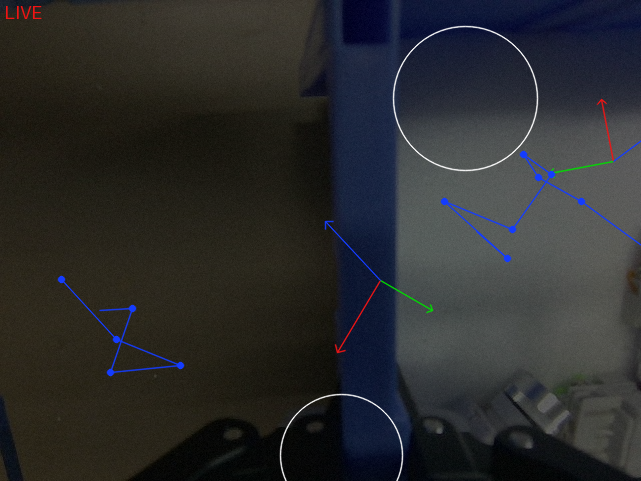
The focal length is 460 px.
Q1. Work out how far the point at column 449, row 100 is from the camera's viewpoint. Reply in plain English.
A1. It's 216mm away.

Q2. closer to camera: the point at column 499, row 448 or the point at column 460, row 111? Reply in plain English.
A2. The point at column 499, row 448 is nearer the lens.

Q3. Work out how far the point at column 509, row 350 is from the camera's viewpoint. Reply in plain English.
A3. It's roughly 251mm from the lens.

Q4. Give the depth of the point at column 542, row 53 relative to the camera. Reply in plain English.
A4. It's about 212mm away.

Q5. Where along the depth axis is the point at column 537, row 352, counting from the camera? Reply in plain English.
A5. About 252mm from the camera.

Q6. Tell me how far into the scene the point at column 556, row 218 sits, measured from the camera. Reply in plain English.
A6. About 234mm.

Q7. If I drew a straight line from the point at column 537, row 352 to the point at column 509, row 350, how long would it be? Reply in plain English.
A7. The distance is about 16mm.

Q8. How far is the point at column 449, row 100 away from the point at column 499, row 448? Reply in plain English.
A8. Around 161mm.

